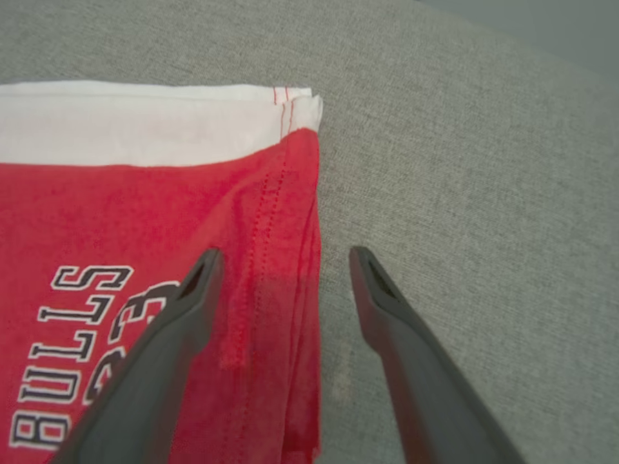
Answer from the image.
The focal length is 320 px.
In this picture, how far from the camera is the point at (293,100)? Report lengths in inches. 5 in
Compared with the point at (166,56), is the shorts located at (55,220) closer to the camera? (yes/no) yes
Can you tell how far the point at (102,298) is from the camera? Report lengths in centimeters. 10 cm
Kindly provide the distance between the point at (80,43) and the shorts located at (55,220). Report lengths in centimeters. 9 cm
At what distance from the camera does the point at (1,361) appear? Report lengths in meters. 0.09 m
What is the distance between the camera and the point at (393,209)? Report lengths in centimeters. 14 cm
